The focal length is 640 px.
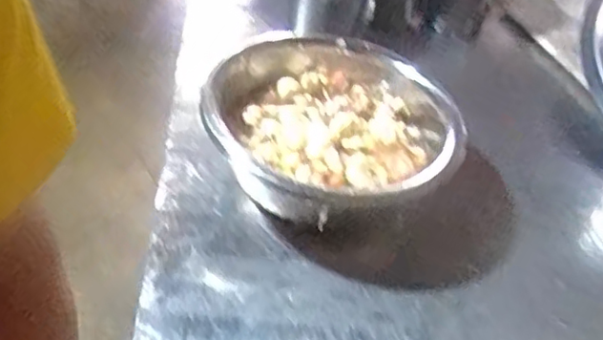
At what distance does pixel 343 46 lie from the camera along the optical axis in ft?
2.654

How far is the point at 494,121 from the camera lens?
1.007 metres

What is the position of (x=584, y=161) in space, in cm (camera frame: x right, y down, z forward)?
(38.4, -1.2, 89.1)

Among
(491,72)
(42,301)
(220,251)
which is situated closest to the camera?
(42,301)

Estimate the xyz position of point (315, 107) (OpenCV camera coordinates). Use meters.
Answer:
(0.016, -0.074, 0.761)

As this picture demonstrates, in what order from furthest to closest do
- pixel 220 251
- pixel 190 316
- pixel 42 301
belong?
pixel 220 251, pixel 190 316, pixel 42 301

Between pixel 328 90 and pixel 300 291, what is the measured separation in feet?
0.915

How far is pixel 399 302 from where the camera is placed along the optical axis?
651mm

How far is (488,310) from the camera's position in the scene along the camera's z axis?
2.164ft

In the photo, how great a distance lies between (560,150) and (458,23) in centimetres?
25.3

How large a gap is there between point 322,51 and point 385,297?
0.329 metres

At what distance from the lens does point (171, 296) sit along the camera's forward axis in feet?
2.037

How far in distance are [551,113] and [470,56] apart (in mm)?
163

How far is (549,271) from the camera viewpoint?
0.748 m

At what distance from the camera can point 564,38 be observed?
1038 millimetres

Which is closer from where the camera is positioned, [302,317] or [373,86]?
[302,317]

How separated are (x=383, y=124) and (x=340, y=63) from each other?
0.344 ft

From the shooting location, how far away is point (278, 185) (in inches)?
24.89

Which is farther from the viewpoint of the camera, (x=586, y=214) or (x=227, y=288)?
(x=586, y=214)

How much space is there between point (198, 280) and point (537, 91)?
63.8 centimetres

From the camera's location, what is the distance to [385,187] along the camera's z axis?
0.685m

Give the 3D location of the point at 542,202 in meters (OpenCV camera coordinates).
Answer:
(0.314, 0.042, 0.856)

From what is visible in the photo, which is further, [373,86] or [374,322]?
[373,86]
